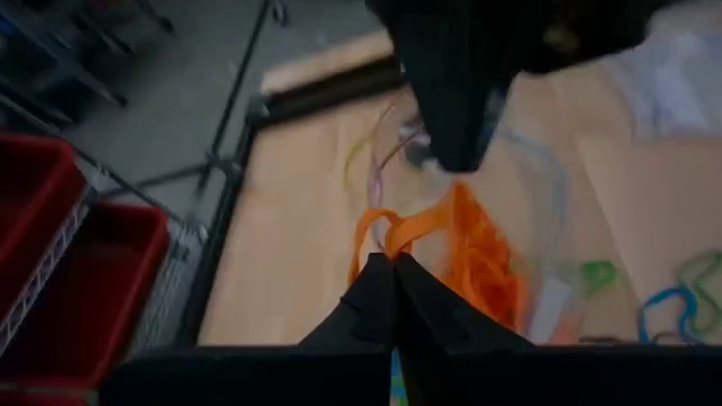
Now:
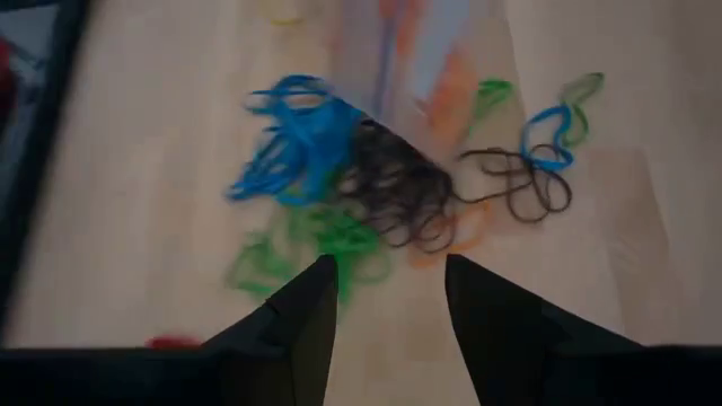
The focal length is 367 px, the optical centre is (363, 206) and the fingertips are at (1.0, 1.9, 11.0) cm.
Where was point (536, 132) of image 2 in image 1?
[654, 315]
